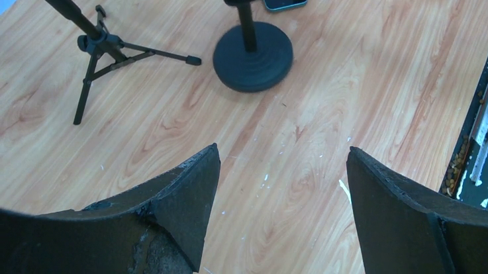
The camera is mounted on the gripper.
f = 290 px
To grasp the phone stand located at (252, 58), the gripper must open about 10.5 centimetres.
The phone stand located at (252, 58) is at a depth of 38.2 centimetres.
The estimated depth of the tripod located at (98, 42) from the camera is 35.1 centimetres.
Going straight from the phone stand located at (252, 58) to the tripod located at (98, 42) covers 19.1 centimetres.
